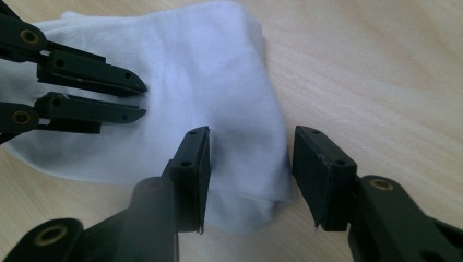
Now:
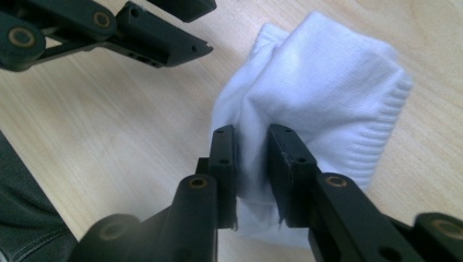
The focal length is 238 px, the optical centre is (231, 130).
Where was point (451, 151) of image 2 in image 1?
[287, 87]
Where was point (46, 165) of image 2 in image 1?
out of view
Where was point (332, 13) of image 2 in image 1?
out of view
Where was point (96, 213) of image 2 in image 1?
out of view
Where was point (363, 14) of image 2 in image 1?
out of view
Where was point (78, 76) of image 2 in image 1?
out of view
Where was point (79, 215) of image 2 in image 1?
out of view
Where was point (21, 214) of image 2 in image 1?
out of view
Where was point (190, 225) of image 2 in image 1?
on the gripper
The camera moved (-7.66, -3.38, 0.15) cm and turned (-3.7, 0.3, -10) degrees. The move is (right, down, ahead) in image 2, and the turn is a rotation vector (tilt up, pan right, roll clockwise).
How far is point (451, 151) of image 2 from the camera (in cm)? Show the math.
In image 1: (287, 87)
Lens distortion: small
Corrected for the turn = (287, 87) rotated by (3.7, -0.3, 10) degrees = (294, 82)
Disparity in x = 294 − 451 = -157 px
Pixels from centre = 294 − 231 = 63 px
Depth = (focal length × move right − pixels from centre × move ahead) / disparity = (238 × (-7.66) − 63 × 0.15) / (-157) = (-1823.08 − 9.45) / (-157) = -1832.53 / (-157) = 11.7 cm
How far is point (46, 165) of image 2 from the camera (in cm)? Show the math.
In image 1: out of view, so can't triangulate
Depth by eye ≈ 17.5 cm
